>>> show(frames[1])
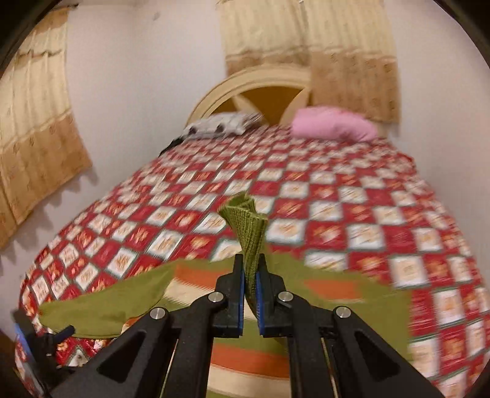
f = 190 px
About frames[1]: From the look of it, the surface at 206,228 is 46.5 cm from the camera.
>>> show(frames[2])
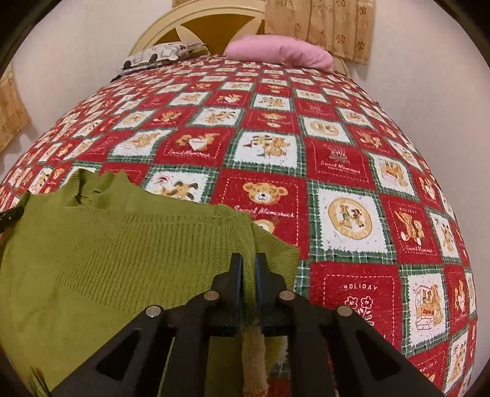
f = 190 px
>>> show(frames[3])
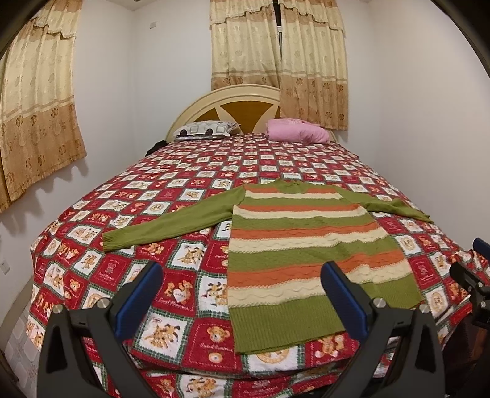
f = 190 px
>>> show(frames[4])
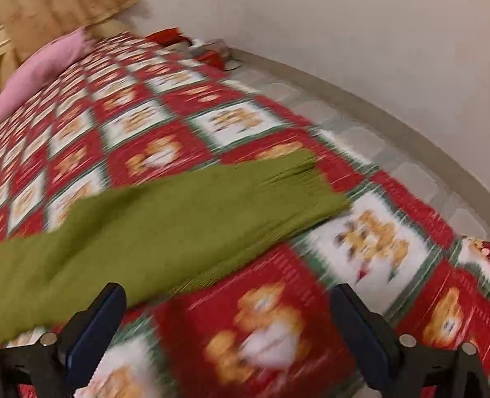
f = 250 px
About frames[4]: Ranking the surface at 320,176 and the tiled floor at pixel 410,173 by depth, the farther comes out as the tiled floor at pixel 410,173.
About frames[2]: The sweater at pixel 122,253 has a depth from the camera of 12.7 cm.
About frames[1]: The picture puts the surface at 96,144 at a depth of 128.1 cm.
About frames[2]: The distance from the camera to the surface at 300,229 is 16.2 cm.
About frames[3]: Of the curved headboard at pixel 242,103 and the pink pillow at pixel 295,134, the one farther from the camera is the curved headboard.
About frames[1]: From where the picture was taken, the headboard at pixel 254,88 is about 136.6 cm away.
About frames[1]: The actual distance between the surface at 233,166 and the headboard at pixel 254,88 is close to 103.1 cm.
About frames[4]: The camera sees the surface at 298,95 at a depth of 132.6 cm.
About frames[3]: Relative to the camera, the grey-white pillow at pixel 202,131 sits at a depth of 167.2 cm.
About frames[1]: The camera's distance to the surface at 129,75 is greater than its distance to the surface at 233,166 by 58.9 cm.
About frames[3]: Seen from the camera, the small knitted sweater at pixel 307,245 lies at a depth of 38.0 cm.
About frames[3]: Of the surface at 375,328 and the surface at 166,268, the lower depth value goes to the surface at 375,328.
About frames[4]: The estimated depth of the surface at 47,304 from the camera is 14.1 cm.
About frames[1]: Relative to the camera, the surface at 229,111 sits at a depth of 155.1 cm.
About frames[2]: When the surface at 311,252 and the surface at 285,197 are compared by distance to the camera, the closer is the surface at 311,252.
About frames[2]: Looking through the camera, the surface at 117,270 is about 11.8 cm away.
